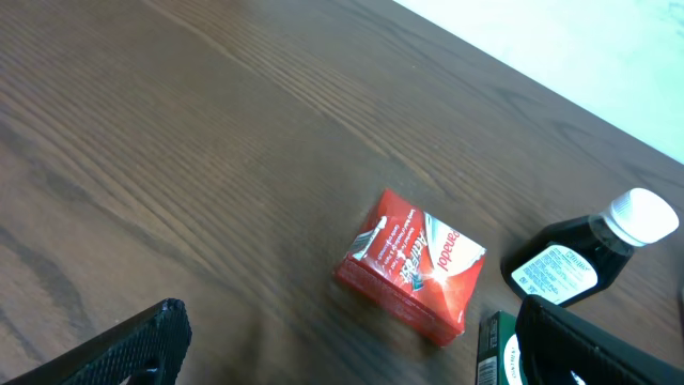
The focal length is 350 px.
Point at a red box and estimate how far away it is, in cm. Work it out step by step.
Position in the image: (412, 262)
Opposite edges: (359, 233), (468, 300)
Size in pixels = √((468 - 359)² + (300 - 233)²) = 128 px
Physical size ≈ 8.1 cm
Depth = focal length × physical size / size in pixels = 350 × 8.1 / 128 = 22.1 cm
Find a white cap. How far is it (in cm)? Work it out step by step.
Position in the image: (639, 217)
Opposite edges: (621, 238), (661, 198)
Size in pixels = √((661 - 621)² + (238 - 198)²) = 57 px
Physical size ≈ 3.3 cm
Depth = focal length × physical size / size in pixels = 350 × 3.3 / 57 = 20.3 cm
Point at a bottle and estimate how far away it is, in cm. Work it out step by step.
Position in the image: (566, 265)
Opposite edges: (577, 218), (608, 285)
Size in pixels = √((608 - 577)² + (285 - 218)²) = 74 px
Physical size ≈ 4.8 cm
Depth = focal length × physical size / size in pixels = 350 × 4.8 / 74 = 22.7 cm
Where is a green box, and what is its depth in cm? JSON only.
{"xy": [499, 364], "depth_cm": 20.4}
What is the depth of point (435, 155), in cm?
34.9
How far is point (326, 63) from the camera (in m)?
0.395
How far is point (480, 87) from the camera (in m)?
0.467
